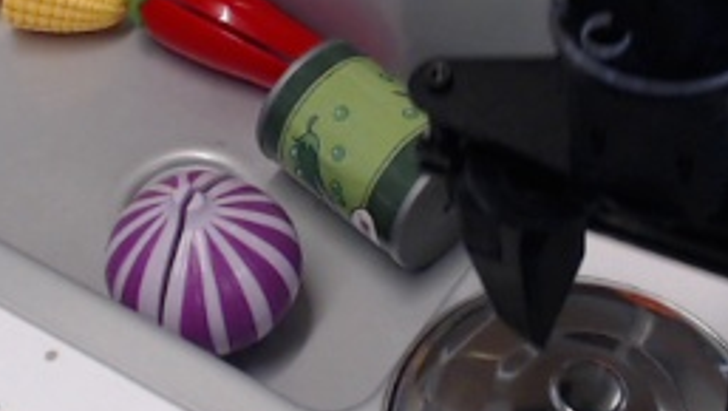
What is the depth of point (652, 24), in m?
0.27
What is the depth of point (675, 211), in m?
0.31
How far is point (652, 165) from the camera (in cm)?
30.6
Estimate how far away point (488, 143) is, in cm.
33.9
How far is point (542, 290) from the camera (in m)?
0.37
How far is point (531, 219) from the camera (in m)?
0.34
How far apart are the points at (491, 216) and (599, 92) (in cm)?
5.1
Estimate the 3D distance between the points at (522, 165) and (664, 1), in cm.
8.2
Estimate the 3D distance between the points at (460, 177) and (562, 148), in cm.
2.5
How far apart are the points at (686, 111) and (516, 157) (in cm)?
5.5
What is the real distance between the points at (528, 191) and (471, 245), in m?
0.02
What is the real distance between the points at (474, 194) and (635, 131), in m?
0.05
